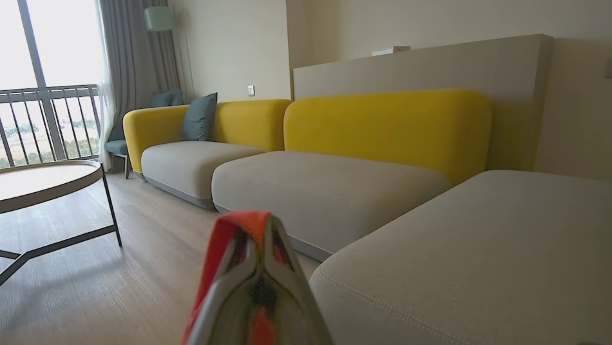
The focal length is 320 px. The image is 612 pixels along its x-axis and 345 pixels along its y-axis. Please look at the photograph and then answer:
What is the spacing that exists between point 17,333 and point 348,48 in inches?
90.70

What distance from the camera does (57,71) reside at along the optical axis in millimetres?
2812

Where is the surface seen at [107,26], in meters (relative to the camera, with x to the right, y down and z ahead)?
(-1.923, -1.427, 2.871)

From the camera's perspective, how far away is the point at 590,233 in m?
0.703

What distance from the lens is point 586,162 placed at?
1.484 meters

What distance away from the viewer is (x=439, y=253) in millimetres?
645

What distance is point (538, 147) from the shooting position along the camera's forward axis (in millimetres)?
1608

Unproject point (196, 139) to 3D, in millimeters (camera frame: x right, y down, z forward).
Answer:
(-911, -277, 2546)

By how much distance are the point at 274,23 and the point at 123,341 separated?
216.9 cm

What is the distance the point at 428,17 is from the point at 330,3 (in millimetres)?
726

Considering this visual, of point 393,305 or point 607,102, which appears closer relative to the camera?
point 393,305

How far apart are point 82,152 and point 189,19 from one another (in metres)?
1.797

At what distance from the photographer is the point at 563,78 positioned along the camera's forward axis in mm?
1490

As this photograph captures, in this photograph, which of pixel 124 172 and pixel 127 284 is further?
pixel 124 172

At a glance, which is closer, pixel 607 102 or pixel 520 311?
pixel 520 311

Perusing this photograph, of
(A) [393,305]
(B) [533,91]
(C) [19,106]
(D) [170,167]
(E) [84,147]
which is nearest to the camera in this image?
(A) [393,305]

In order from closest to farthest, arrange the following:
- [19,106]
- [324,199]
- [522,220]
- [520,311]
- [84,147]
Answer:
[520,311] < [522,220] < [324,199] < [19,106] < [84,147]

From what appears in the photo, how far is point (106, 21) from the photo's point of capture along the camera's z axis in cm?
285.9

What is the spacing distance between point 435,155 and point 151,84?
3.018 m

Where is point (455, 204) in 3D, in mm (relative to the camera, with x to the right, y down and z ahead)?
(391, 86, 873)

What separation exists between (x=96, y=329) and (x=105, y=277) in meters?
0.342

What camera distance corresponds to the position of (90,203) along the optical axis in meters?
2.150

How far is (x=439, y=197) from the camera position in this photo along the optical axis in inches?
37.08
